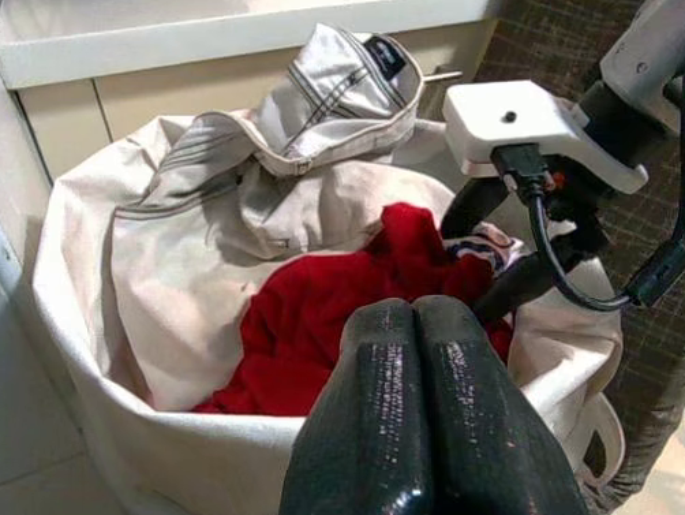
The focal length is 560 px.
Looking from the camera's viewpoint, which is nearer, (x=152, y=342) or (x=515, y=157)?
(x=515, y=157)

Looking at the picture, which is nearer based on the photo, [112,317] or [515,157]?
[515,157]

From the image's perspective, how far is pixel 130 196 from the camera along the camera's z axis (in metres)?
0.41

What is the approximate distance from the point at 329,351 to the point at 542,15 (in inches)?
17.43

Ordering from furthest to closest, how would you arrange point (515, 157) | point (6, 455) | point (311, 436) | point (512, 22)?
1. point (512, 22)
2. point (6, 455)
3. point (515, 157)
4. point (311, 436)

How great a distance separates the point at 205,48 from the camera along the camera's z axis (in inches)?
20.71

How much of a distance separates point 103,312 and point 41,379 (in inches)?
2.17

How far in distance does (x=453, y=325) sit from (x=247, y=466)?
7.33 inches

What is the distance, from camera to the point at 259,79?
58.4 centimetres

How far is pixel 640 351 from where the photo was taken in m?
0.49

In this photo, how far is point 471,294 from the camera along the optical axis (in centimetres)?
33.3

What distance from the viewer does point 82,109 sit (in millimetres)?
520

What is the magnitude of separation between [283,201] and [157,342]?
5.35 inches

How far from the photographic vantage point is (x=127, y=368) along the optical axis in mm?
388

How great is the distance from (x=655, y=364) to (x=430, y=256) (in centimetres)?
26.9

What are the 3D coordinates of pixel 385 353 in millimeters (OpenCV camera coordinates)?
(6, 12, 72)

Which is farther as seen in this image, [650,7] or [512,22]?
[512,22]

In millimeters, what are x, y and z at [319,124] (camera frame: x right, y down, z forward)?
(-18, -107, 455)

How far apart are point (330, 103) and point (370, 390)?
418mm

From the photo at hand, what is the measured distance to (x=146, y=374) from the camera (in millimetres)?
384

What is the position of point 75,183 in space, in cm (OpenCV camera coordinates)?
(-17.8, -4.9, 37.7)

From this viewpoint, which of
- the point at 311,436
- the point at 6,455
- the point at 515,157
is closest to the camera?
the point at 311,436

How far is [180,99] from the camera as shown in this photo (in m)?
0.56
